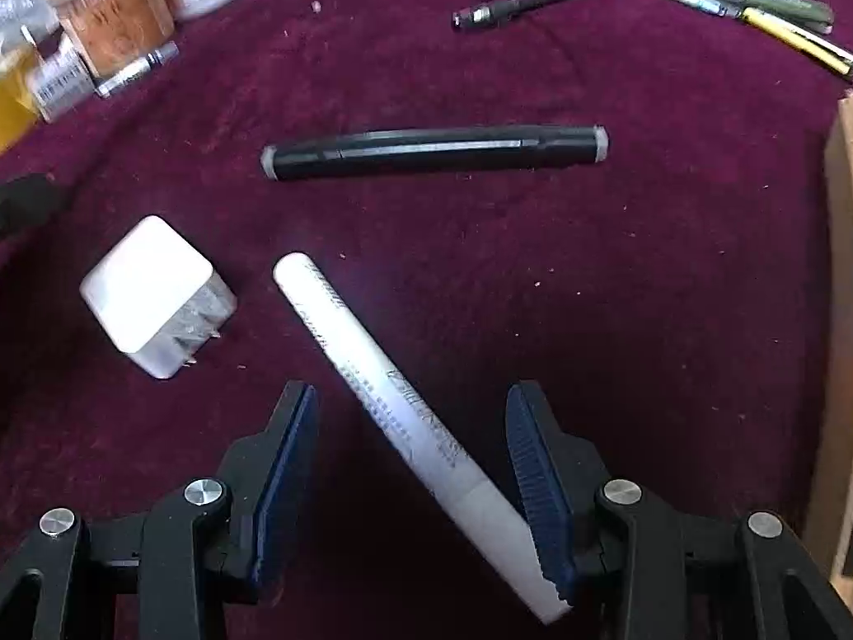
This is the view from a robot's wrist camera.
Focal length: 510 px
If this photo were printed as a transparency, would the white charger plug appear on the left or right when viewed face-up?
Left.
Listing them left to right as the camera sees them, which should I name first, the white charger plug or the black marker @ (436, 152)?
The white charger plug.
